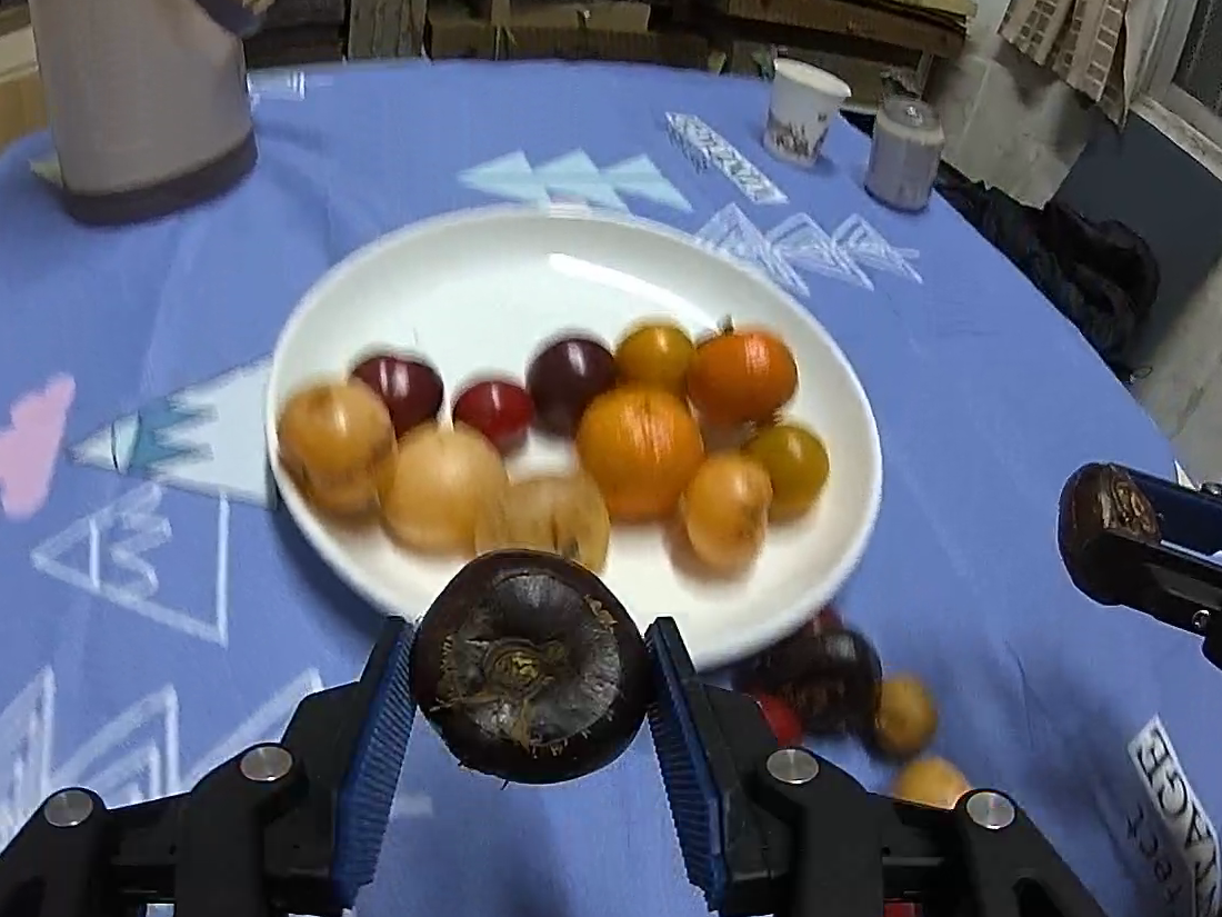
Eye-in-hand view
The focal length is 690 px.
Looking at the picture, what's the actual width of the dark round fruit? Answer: 3.7 cm
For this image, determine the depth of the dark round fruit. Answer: 10.6 cm
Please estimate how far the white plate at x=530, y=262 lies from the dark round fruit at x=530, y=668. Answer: 28.4 cm
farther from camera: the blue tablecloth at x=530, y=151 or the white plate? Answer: the blue tablecloth
